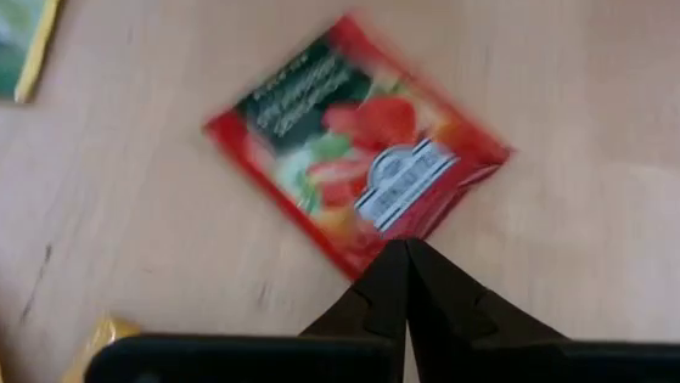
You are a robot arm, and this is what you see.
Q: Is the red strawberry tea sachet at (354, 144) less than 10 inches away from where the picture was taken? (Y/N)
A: Y
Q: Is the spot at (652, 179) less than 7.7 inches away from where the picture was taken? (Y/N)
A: Y
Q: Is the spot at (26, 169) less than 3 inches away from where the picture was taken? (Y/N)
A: N
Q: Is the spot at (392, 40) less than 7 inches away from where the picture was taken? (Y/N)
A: Y
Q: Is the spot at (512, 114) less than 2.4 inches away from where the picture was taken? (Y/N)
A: N
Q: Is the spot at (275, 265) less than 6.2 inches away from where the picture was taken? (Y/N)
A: Y
